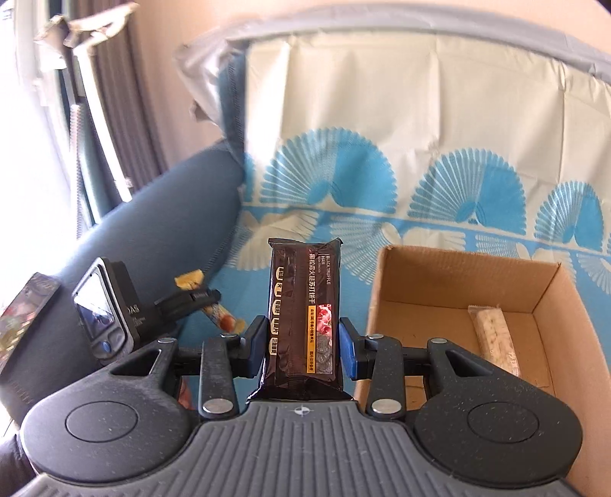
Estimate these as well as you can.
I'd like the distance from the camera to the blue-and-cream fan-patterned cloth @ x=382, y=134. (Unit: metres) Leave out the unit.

0.502

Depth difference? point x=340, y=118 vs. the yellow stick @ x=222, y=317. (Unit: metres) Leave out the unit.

0.145

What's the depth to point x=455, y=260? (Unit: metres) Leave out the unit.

0.328

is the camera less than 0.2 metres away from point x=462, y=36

No

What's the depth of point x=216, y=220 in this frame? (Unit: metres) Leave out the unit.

0.516

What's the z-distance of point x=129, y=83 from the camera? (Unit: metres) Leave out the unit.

0.681

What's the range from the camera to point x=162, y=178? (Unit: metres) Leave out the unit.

0.521

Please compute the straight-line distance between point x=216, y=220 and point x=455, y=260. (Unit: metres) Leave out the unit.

0.410

